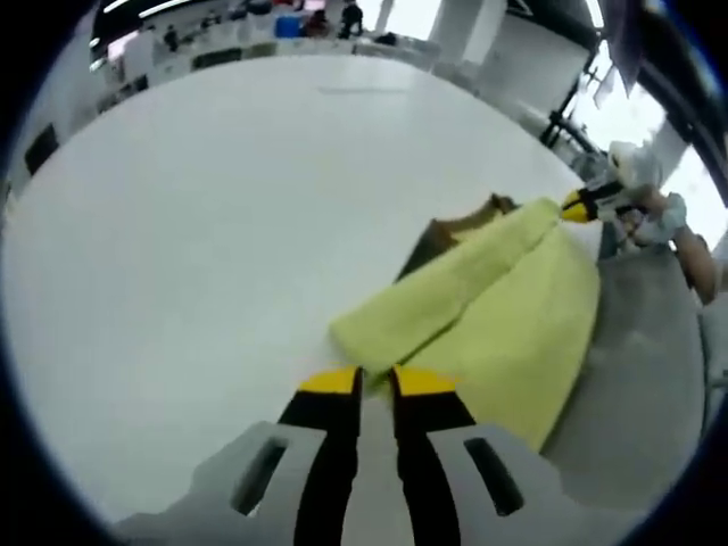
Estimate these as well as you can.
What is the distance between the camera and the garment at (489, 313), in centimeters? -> 16.9 centimeters
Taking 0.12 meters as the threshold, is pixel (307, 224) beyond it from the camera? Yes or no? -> yes
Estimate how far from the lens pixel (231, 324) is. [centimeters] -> 13.0 centimeters
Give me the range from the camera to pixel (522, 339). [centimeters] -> 15.8 centimeters
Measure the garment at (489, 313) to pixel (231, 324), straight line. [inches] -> 7.2 inches
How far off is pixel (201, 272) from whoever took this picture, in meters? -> 0.142 meters
